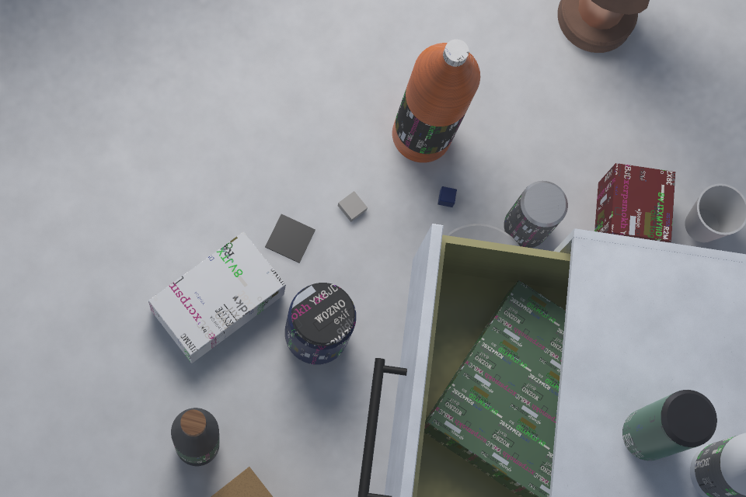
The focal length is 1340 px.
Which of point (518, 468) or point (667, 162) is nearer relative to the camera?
point (518, 468)

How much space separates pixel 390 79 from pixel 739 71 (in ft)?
1.756

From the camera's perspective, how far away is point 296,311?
5.688ft

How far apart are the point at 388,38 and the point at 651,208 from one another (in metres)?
0.464

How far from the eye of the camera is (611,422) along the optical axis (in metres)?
1.360

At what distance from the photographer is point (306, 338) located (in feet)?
5.665

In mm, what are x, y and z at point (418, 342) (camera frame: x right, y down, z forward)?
(46, 96, 1372)

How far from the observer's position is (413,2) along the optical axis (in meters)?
2.015

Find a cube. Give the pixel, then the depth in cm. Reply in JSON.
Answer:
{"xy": [447, 196], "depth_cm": 192.0}

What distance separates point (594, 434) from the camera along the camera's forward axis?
1.355 m

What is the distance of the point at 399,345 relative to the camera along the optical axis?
188.0 centimetres

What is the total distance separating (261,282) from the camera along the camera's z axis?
181.6 cm

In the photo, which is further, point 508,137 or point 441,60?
point 508,137

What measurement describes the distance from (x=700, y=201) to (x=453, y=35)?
17.25 inches

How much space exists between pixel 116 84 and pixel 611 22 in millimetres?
726

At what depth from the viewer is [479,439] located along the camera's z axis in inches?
56.96

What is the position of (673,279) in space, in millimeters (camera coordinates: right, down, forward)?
(314, 32, 1405)

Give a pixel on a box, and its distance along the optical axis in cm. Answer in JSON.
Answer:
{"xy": [507, 395], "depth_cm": 146.2}
